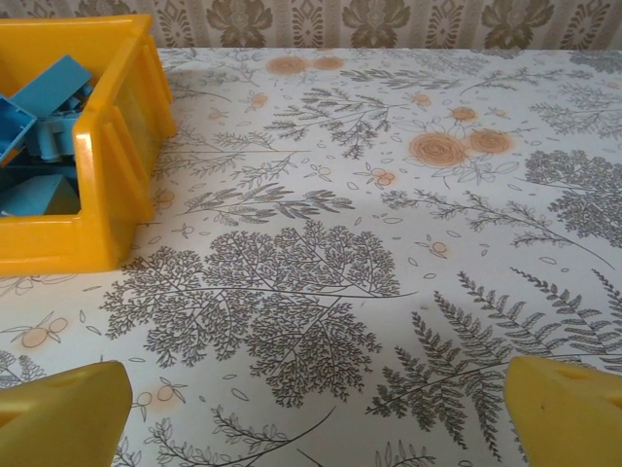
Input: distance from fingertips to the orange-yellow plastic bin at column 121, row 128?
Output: It's 0.167 m.
